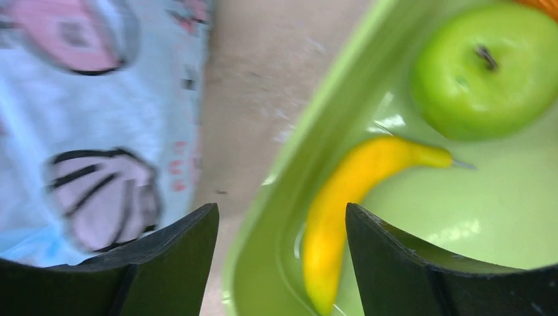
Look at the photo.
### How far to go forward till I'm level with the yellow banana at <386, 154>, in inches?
2.3 in

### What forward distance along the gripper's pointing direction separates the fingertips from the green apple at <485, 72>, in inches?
2.1 in

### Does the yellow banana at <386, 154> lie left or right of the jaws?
right

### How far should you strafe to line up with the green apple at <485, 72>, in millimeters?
right by 107 mm

